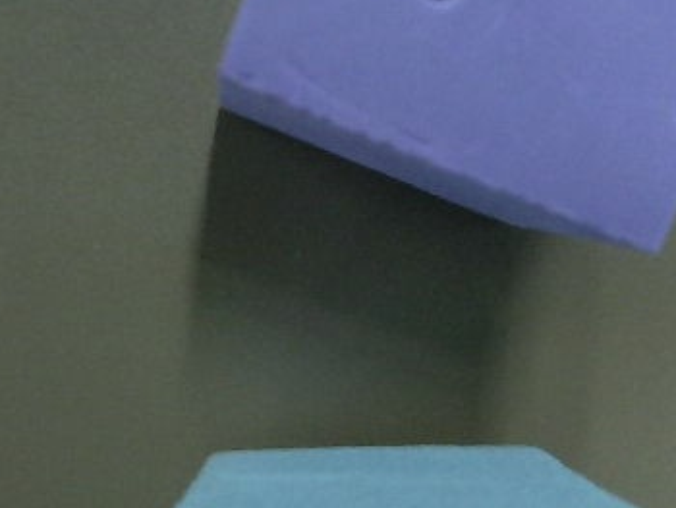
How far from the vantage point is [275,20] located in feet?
0.354

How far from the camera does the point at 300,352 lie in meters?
0.172

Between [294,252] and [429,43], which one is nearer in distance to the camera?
[429,43]

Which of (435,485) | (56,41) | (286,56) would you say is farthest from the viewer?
(56,41)

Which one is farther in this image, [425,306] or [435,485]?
[425,306]

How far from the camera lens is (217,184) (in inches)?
6.57

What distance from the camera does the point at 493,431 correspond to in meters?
0.179

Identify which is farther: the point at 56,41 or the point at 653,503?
the point at 653,503

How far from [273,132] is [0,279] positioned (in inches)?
2.26

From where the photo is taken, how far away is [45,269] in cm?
16.4

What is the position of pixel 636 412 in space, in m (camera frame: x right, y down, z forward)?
(0.061, 0.032, 0.183)

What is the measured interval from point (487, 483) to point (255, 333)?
5.7cm

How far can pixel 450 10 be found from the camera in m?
0.110

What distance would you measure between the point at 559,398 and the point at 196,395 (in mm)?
72

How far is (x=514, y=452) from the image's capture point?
0.158 metres

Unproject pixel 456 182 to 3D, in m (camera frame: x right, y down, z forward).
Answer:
(0.016, -0.010, 0.124)

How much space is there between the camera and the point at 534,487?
0.129 meters

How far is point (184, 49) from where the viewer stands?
164mm

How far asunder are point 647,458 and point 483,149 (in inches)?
3.97

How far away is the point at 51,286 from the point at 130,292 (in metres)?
0.015

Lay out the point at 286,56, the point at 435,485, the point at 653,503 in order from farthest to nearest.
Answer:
the point at 653,503 > the point at 435,485 > the point at 286,56

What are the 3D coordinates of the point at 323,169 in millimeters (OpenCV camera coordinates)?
(-3, -16, 169)
